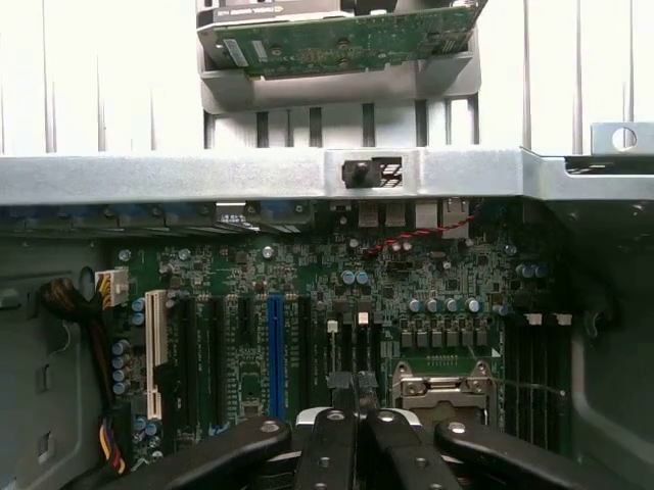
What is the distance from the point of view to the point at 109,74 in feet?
0.965

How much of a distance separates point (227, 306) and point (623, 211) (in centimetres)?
23.4

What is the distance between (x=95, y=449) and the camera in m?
0.268

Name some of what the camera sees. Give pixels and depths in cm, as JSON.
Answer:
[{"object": "case wall", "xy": [307, 176], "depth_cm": 13.2}, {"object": "socket", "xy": [440, 385], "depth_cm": 27.8}]

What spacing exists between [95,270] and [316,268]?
150 mm

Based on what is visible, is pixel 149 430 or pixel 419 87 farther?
pixel 419 87

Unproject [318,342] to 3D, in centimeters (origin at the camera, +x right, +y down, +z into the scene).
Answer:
(-0.5, 6.5, 28.1)

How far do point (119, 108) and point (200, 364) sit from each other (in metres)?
0.196

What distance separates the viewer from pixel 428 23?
8.89 inches

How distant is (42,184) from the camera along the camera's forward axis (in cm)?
13.0

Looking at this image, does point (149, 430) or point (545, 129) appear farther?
point (545, 129)

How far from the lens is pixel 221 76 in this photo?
260 mm

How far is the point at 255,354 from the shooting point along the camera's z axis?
0.282 metres

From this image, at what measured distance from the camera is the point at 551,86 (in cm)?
30.1

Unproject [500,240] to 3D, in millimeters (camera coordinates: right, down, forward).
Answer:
(123, -7, 283)

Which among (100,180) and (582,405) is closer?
(100,180)

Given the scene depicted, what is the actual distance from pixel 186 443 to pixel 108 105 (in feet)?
0.824

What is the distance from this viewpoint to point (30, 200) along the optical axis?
0.428 ft
